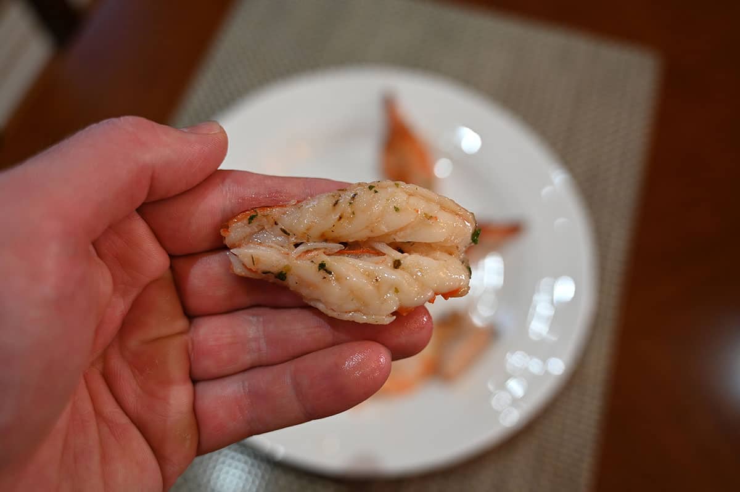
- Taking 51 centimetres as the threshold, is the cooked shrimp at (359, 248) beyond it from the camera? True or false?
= False.
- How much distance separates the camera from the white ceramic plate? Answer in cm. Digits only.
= 47.6
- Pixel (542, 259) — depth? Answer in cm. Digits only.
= 47.2
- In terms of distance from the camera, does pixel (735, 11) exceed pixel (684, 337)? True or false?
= True.
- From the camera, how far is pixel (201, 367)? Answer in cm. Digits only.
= 34.5
